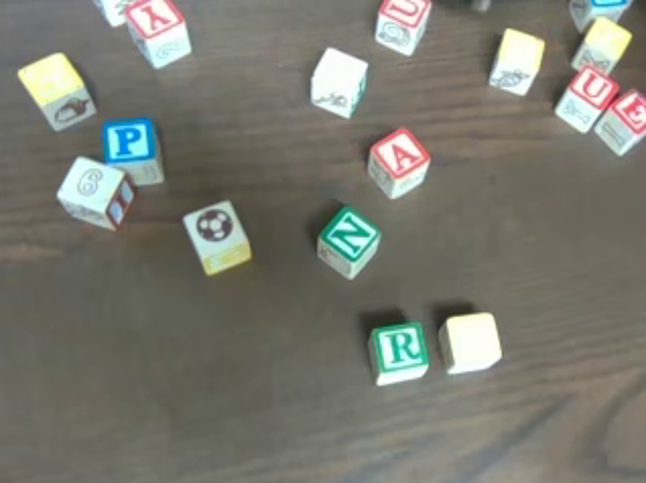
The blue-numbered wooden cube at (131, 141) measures 32 mm across.
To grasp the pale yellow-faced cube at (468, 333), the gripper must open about 36 mm.
